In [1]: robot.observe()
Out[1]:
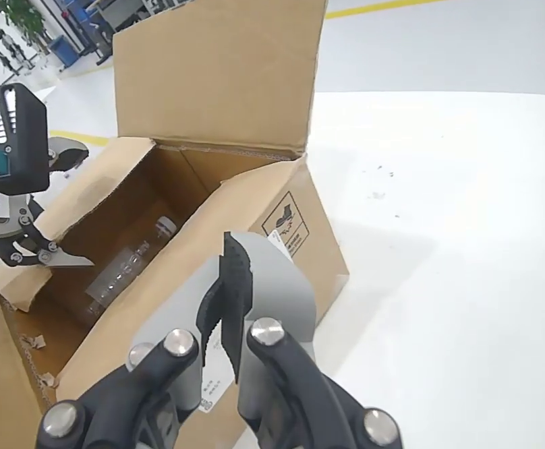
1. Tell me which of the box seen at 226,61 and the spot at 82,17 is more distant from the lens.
The spot at 82,17
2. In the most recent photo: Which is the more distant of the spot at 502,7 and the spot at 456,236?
The spot at 502,7
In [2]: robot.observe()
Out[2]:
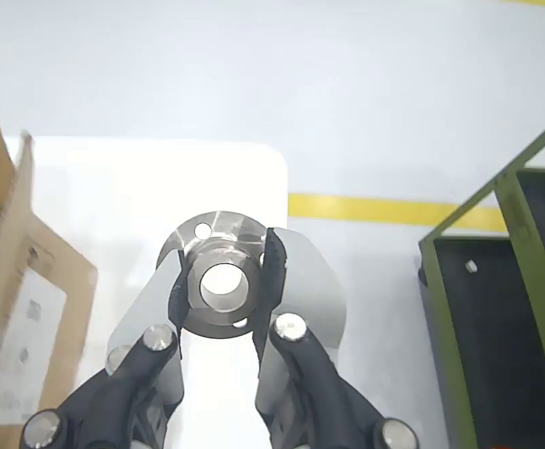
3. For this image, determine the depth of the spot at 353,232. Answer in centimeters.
116.3 centimeters
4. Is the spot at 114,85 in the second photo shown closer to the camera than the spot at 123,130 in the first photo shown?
No
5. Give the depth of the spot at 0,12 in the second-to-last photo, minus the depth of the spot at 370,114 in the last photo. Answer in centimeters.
357.5 centimeters
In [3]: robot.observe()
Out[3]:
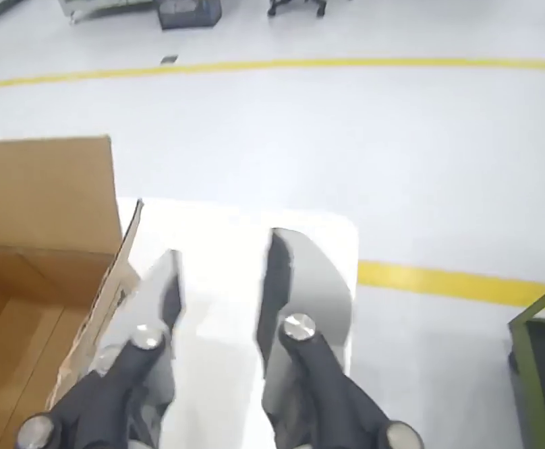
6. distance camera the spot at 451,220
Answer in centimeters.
128.8 centimeters
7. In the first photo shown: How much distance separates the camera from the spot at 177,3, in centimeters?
445.8 centimeters
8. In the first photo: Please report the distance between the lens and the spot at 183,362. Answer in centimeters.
7.2 centimeters
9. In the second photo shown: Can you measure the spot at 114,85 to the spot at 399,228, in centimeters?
134.7 centimeters
